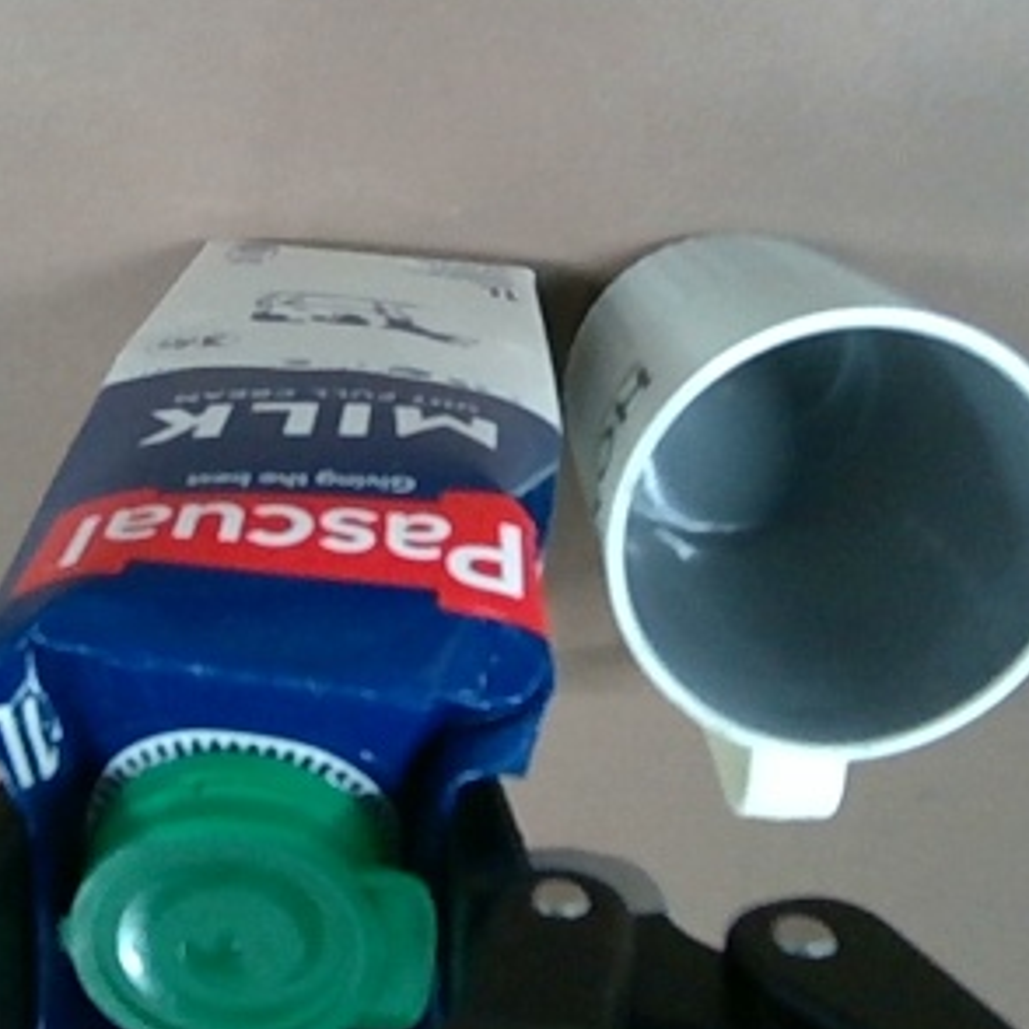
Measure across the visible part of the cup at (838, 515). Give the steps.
Physical size ~ 11.3 cm
Edge pixels: (664, 250), (972, 718)
Size in the image = sqrt((972 - 664)**2 + (718 - 250)**2) = 560 px
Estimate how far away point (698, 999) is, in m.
0.110
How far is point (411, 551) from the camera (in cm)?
15.0
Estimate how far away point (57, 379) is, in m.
0.332
